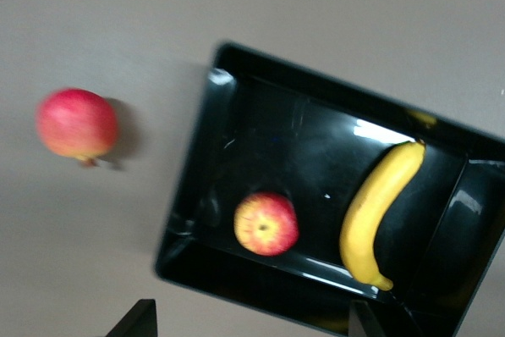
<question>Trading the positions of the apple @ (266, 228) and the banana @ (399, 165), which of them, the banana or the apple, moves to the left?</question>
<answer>The banana.</answer>
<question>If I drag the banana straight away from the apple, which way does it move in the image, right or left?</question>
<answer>Right.</answer>
